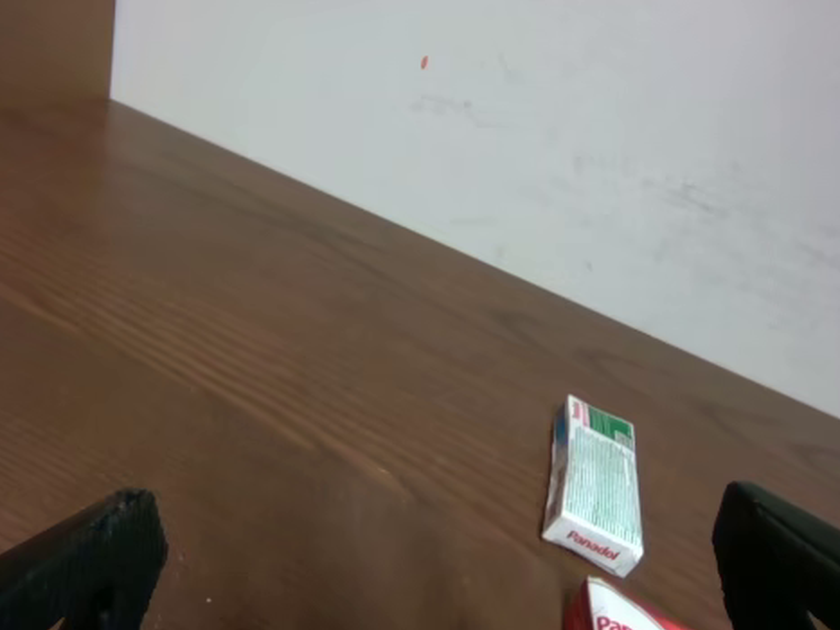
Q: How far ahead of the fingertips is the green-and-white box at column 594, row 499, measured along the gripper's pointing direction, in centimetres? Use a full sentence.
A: The remaining forward travel before the fingers are even with the green-and-white box at column 594, row 499 is 17.6 cm.
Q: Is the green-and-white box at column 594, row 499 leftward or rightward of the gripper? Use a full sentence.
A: The side of the gripper that the green-and-white box at column 594, row 499 is on is the right.
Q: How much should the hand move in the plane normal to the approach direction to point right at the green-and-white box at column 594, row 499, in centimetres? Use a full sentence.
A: Aligning the claw with the green-and-white box at column 594, row 499 in the gripper frame takes 9.5 cm right and 16.7 cm down.
